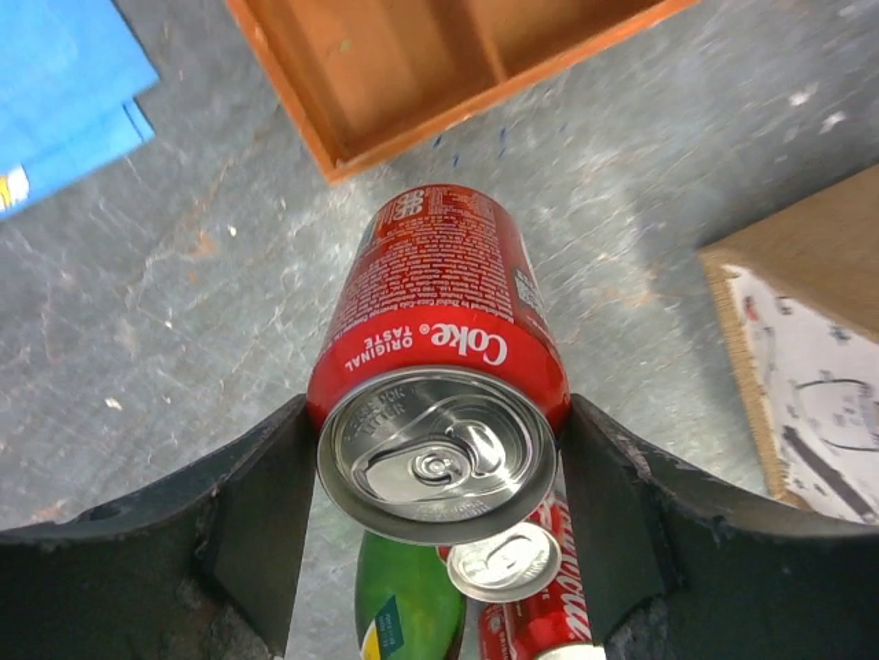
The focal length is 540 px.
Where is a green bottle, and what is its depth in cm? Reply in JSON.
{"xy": [409, 611], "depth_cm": 28.3}
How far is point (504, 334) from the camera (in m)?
0.116
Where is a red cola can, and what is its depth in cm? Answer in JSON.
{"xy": [441, 398], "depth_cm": 11.4}
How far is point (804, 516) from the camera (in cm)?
6.7
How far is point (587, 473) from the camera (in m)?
0.114
